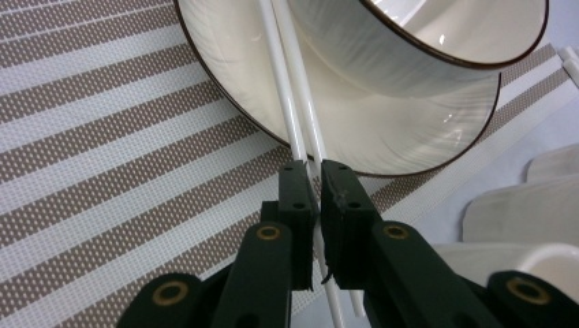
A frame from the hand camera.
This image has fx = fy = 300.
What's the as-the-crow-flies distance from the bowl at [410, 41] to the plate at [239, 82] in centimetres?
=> About 7.6 cm
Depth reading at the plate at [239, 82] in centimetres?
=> About 13.7 cm
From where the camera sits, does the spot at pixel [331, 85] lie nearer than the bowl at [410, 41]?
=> No
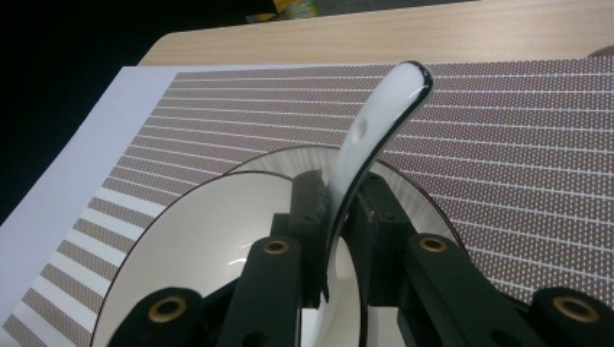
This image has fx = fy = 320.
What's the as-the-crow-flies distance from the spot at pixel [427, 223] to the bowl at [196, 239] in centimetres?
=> About 11.3 cm
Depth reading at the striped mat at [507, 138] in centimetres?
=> About 17.9 cm
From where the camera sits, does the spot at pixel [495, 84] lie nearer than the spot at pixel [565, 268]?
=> No
